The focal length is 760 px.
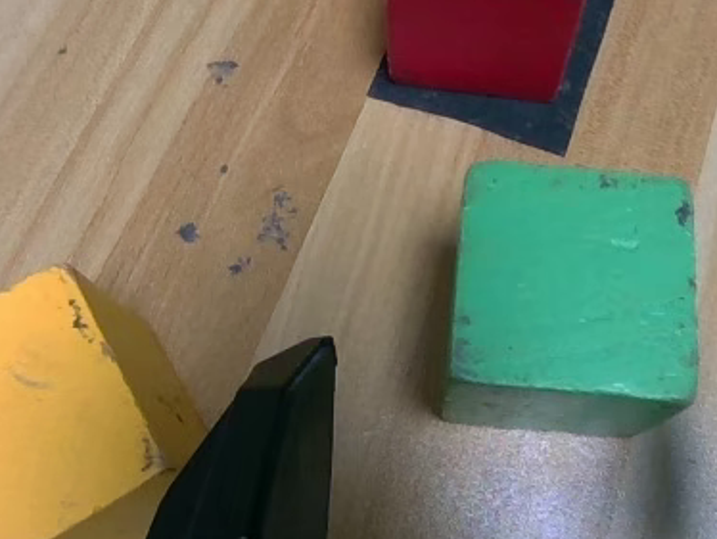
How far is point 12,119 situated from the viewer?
188 millimetres

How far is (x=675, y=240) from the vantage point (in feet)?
0.410

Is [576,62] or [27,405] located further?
[576,62]

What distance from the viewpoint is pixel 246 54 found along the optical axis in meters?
0.191

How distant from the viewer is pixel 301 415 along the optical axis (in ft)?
0.336

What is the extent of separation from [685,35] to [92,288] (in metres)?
0.151

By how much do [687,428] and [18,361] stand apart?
0.416 ft

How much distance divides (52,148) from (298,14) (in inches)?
2.59

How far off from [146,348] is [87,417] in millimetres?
30

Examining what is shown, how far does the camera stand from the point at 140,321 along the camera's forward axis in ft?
0.525

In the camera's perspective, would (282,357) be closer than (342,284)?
Yes

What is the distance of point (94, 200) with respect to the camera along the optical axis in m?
0.179

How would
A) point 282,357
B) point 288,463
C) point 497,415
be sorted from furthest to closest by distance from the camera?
point 497,415 > point 282,357 > point 288,463

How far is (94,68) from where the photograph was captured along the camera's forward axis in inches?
7.54

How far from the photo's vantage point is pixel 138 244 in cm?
17.5

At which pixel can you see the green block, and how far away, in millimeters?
[572, 296], 123 millimeters

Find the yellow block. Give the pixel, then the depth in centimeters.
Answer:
(12, 426), 12.2 centimeters

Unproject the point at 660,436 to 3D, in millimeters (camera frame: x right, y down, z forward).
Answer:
(63, 35, 152)

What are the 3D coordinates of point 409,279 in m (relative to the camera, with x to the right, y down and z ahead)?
(0.011, 0.002, 0.168)
